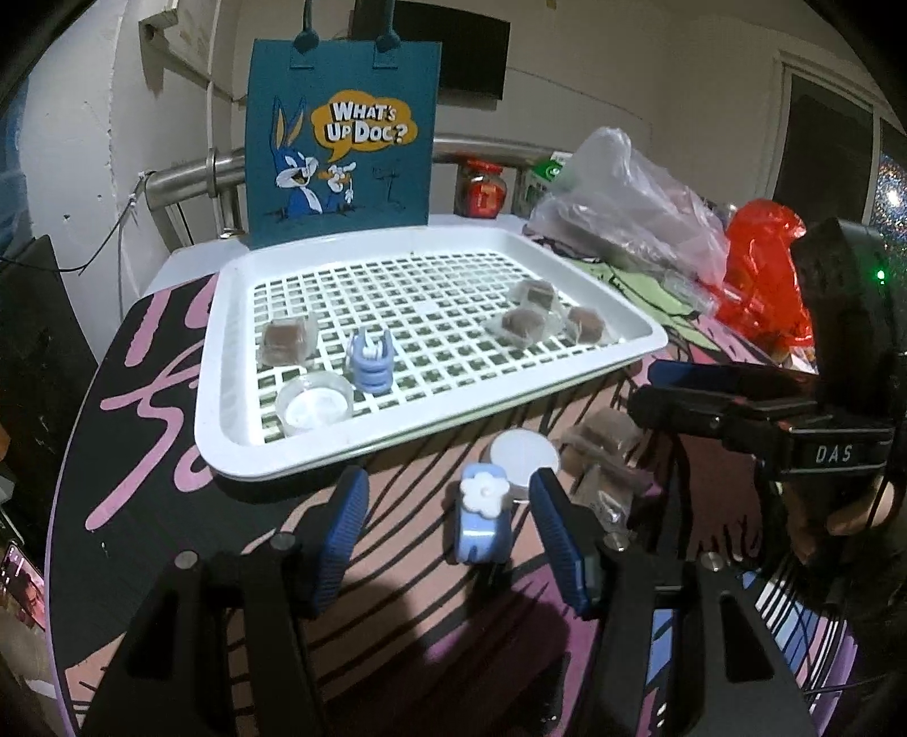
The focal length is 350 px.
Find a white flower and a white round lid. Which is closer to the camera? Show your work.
White flower: at (483, 492), depth ≈ 13.4 cm
White round lid: at (521, 451), depth ≈ 16.9 cm
Comparison: 13.4 < 16.9
Closer to the camera: white flower
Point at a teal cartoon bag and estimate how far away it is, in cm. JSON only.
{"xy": [338, 116], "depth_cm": 33.7}
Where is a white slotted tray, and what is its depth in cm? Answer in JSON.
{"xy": [432, 282], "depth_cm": 30.1}
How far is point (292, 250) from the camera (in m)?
0.290
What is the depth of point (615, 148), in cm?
35.3
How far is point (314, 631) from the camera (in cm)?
10.2
